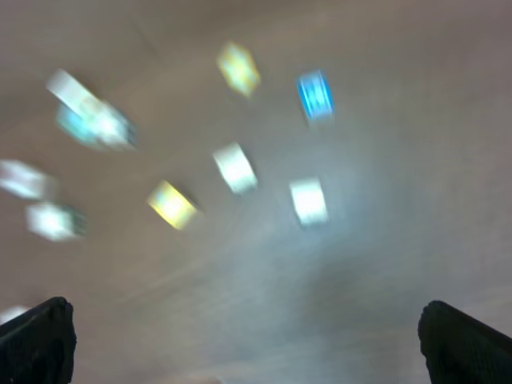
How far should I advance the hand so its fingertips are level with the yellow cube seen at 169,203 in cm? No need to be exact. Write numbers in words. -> Twenty-eight centimetres
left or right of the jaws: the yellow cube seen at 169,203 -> Left
